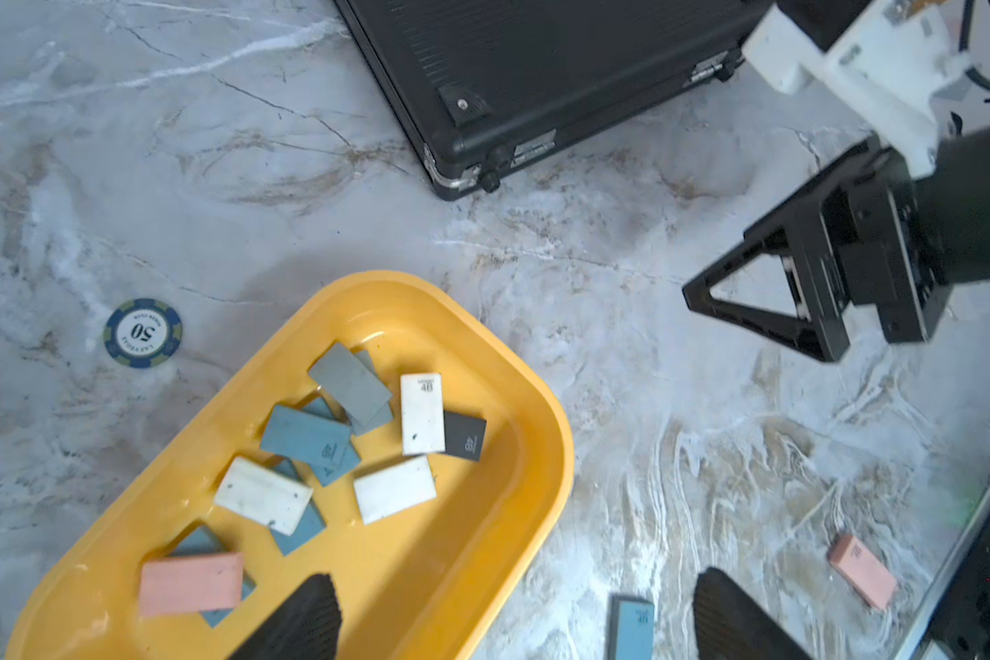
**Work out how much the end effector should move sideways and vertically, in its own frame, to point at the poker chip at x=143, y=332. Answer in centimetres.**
22.2 centimetres left and 3.2 centimetres down

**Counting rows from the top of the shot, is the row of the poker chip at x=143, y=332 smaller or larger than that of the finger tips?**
smaller

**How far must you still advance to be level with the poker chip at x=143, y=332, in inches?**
7.1 inches

